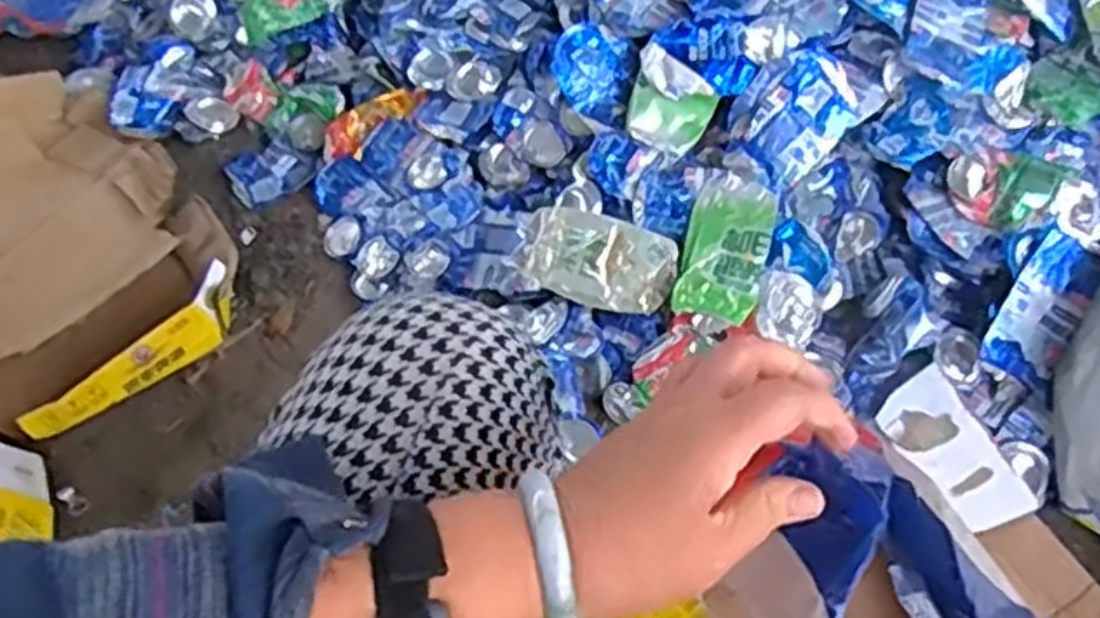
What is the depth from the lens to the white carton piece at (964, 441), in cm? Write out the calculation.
Edge pixels: (898, 385), (1007, 524)
True size parallel to the image plane: about 17.1 cm
Size in pixels = sqrt((1007 - 898)^2 + (524 - 385)^2) = 177 px
Focal length: about 960 px
Depth = focal length * true size / size in pixels = 960 * 17.1 / 177 = 92.7 cm
